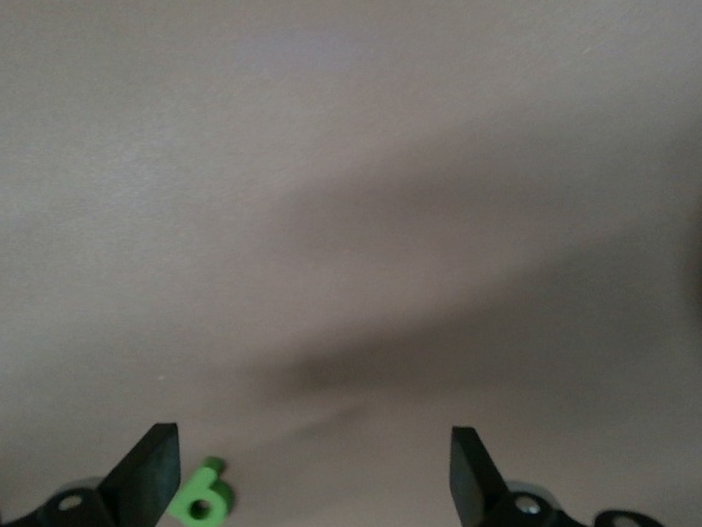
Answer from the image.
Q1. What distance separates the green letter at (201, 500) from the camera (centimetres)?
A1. Around 21.7 cm.

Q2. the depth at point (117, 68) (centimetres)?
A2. 18.3 cm, roughly.

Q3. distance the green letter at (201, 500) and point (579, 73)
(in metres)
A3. It comes to 0.250 m.

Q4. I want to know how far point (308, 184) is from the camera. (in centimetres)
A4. Somewhere near 19.1 cm.

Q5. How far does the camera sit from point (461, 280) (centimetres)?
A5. It's about 19.8 cm away.

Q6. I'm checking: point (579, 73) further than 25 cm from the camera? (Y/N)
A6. N.

